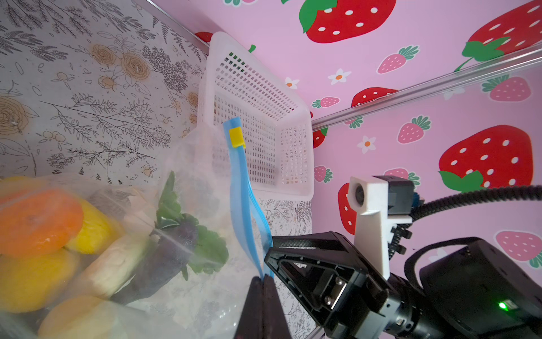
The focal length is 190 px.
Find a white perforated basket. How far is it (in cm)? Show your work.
Pixel: (241, 91)
Opposite edges: (208, 56), (313, 191)
Apparent size = sqrt((313 - 208)^2 + (191 - 56)^2) = 171 px
Actual size: about 38.9 cm
Depth = focal length * actual size / apparent size = 190 * 38.9 / 171 = 43.2 cm
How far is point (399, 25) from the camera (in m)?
0.42
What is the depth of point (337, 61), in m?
0.51
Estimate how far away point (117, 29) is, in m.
0.30
